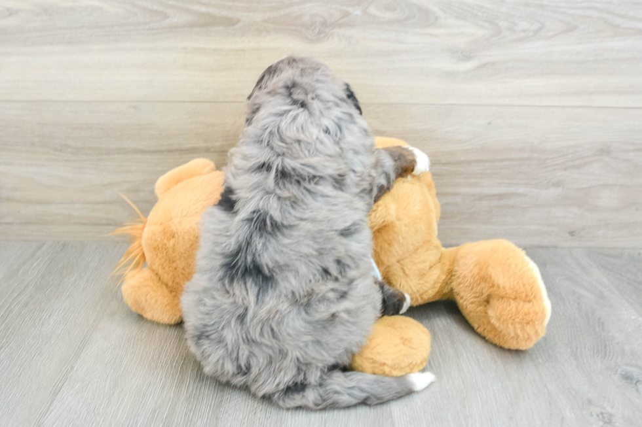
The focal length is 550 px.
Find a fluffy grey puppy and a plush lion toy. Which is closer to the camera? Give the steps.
Fluffy grey puppy: at (297, 248), depth ≈ 40.8 cm
Plush lion toy: at (396, 255), depth ≈ 49.3 cm
Depths: 40.8 < 49.3
Answer: fluffy grey puppy
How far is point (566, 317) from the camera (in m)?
0.53
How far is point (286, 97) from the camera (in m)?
0.43
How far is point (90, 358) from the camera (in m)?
0.49
